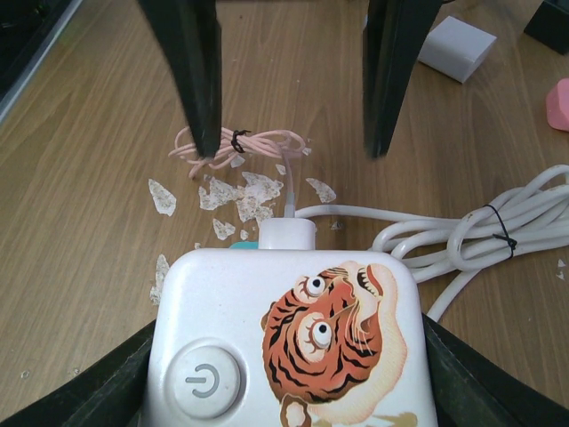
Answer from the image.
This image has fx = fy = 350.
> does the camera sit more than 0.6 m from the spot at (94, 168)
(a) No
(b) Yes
(a)
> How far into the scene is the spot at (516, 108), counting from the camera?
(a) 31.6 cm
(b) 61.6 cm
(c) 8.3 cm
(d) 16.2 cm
(a)
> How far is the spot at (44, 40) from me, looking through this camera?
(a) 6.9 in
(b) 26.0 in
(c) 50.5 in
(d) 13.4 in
(d)
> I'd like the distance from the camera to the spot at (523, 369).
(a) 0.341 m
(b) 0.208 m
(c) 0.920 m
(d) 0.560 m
(b)
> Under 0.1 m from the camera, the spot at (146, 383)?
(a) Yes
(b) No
(a)
